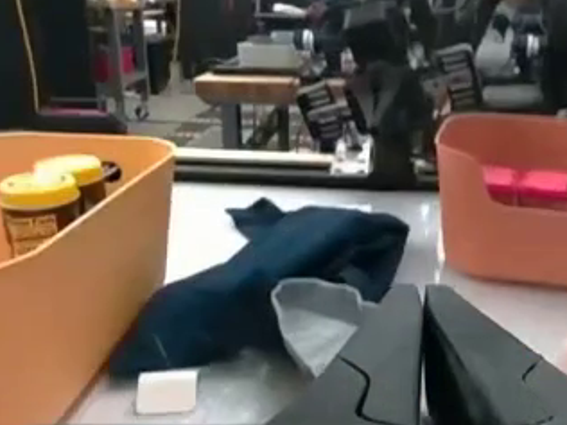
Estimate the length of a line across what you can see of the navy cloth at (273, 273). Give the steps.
True size ≈ 22.3 cm
Opposite edges: (152, 298), (402, 248)
Size in the image = √((402 - 152)² + (298 - 248)²) = 255 px
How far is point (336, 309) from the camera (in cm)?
36.6
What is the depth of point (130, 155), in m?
0.504
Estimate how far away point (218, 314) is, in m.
0.416
